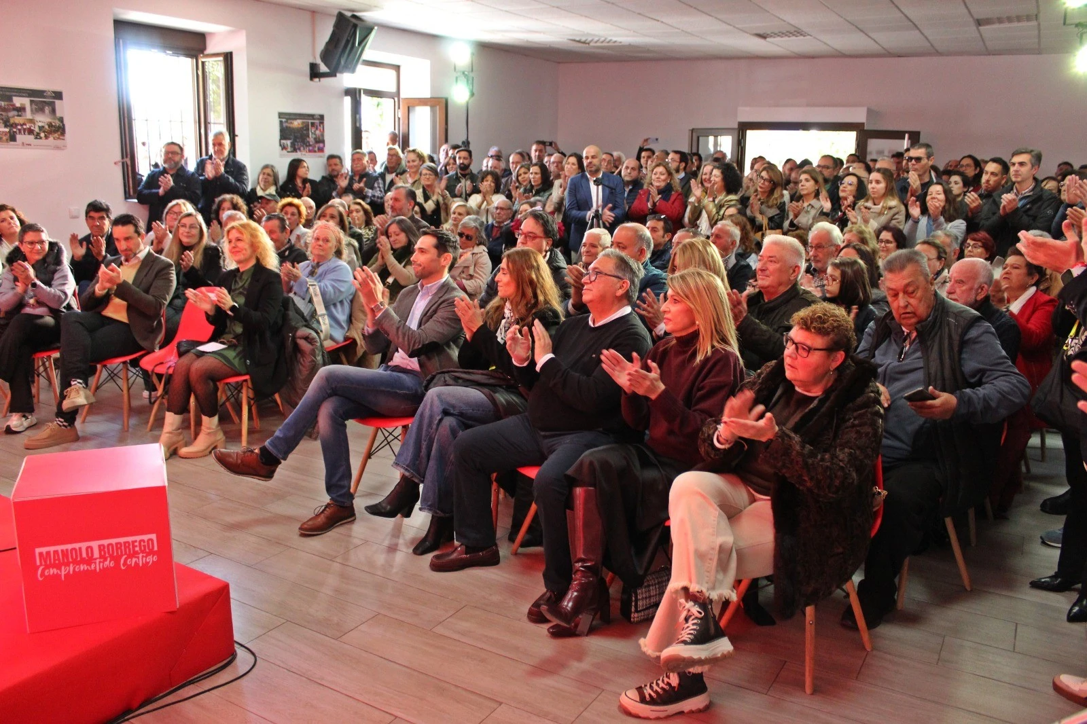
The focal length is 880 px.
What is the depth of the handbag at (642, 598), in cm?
277.1
